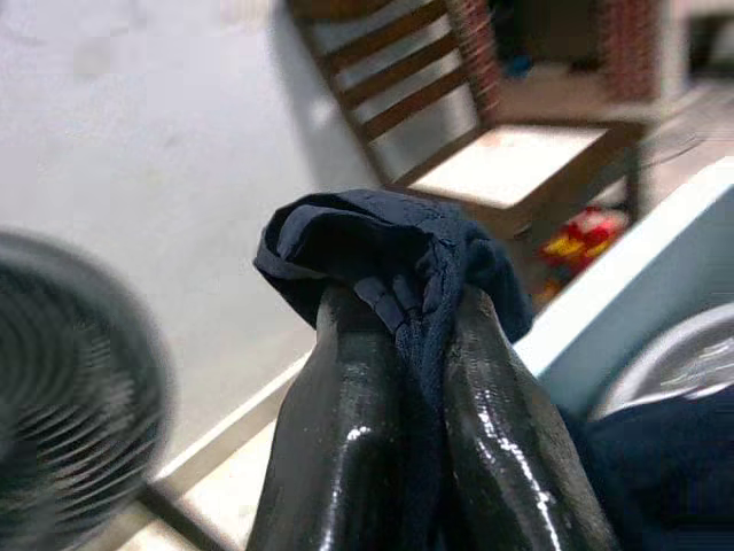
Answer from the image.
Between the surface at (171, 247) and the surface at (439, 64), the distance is 68.1 centimetres.
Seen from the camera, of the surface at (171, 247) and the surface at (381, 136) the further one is the surface at (381, 136).
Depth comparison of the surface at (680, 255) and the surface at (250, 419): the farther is the surface at (250, 419).
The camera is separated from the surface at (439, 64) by 101.8 centimetres.
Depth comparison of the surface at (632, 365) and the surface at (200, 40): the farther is the surface at (200, 40).
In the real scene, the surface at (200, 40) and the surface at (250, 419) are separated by 75.8 centimetres, point to point.
